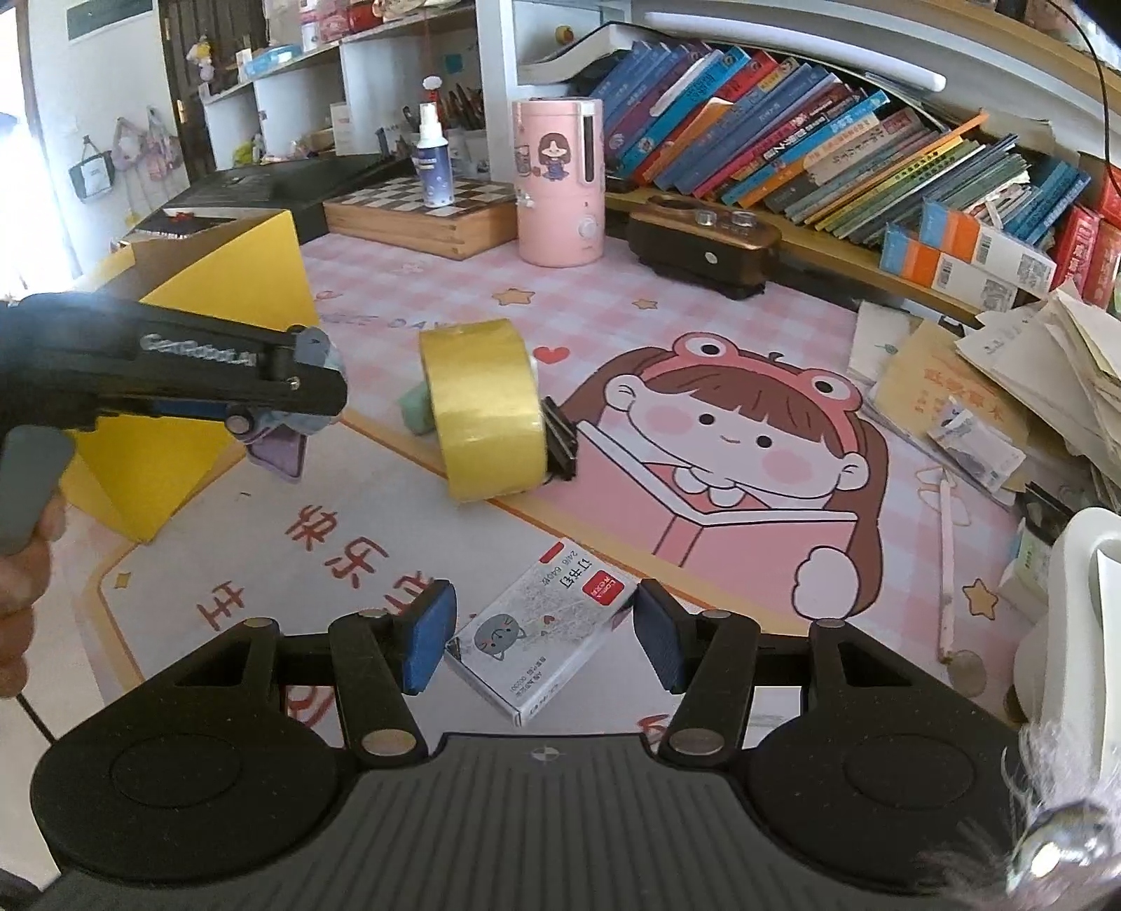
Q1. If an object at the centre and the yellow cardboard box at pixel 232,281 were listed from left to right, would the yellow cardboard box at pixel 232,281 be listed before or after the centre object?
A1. before

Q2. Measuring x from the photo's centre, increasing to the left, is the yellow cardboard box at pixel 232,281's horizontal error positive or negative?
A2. positive

